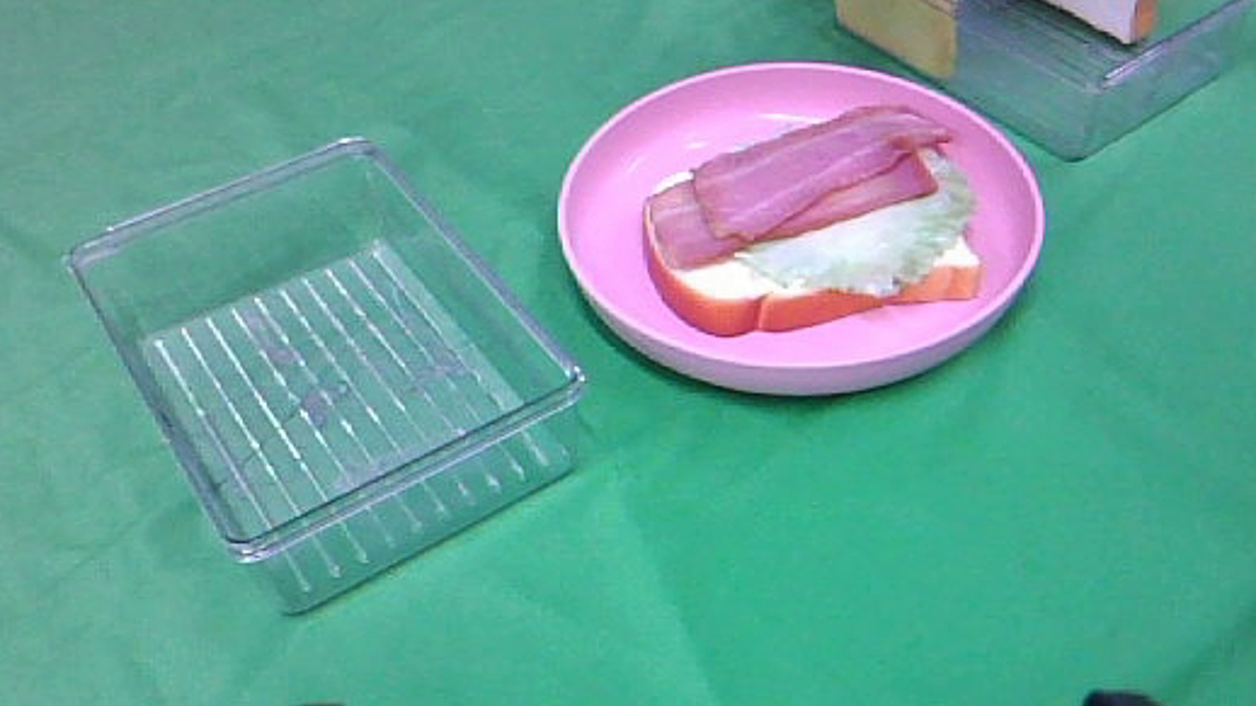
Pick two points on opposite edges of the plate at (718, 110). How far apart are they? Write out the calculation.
True size ≈ 20.7 cm
Opposite edges: (558, 229), (1043, 229)
Apparent size = 1043 - 558 = 485 px
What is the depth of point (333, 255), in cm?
55.0
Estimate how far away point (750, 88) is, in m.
0.586
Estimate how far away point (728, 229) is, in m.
0.510
